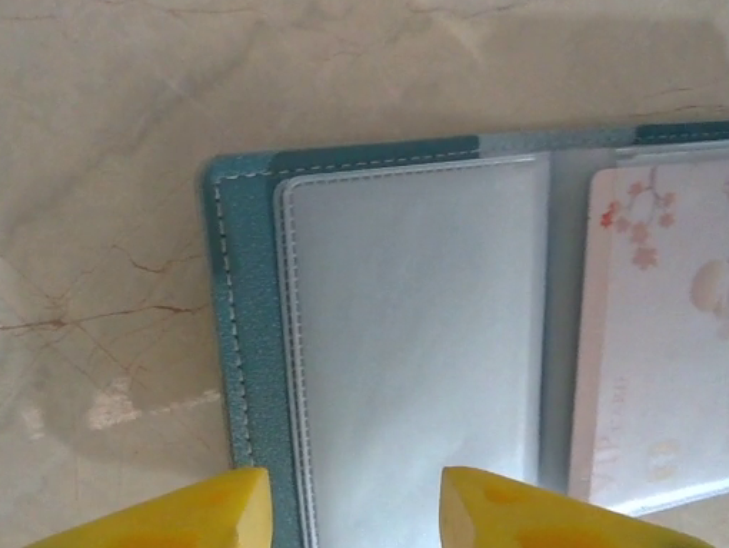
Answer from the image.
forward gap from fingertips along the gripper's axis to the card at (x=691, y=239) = 51 mm.
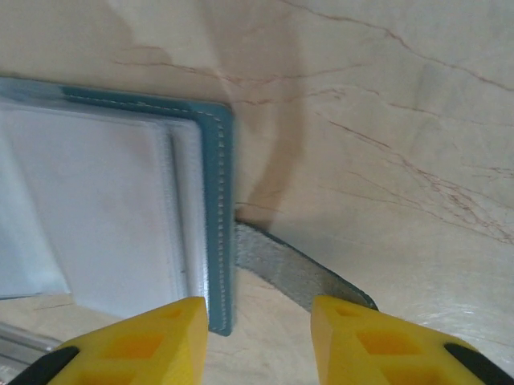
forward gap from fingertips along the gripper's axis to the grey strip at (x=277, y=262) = 21 mm.
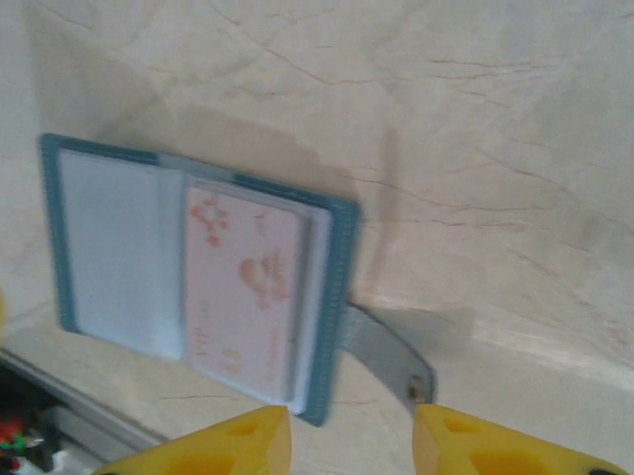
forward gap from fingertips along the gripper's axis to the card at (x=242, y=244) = 95 mm.
